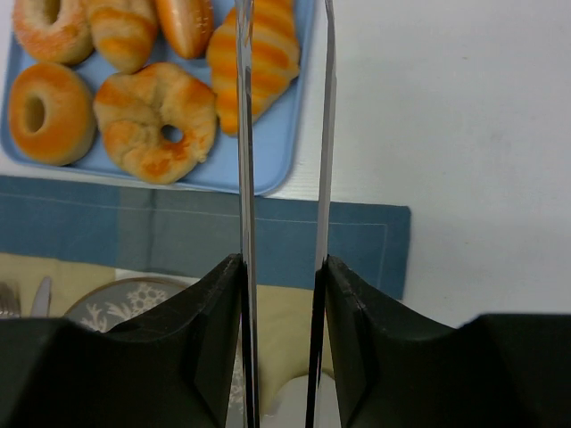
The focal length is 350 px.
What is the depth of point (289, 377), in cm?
31.8
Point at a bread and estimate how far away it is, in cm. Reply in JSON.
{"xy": [123, 24], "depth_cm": 29.3}
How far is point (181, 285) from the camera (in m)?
0.33
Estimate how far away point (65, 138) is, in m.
0.32
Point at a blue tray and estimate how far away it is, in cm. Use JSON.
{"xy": [277, 127], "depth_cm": 32.6}
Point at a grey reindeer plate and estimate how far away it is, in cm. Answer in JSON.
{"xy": [119, 300], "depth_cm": 33.2}
